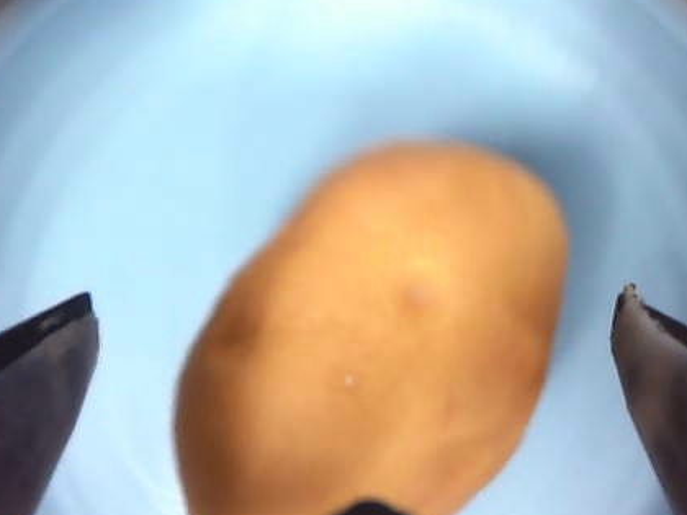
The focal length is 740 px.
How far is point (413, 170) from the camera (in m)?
0.13
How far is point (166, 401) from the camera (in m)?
0.17
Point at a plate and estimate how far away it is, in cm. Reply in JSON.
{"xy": [273, 25], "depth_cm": 18.6}
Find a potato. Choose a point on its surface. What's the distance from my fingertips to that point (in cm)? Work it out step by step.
Where the fingertips would meet: pixel (357, 313), depth ~ 13.4 cm
Potato: pixel (368, 360), depth ~ 11.7 cm
Ahead = object depth - fingertip depth = 11.7 - 13.4 = -1.7 cm
Right of the fingertips ~ 0.2 cm
Down from the fingertips ~ 0.4 cm
Total distance = sqrt(ahead**2 + right**2 + down**2) = sqrt((-1.7)**2 + 0.2**2 + 0.4**2) = 1.8 cm
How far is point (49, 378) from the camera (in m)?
0.11
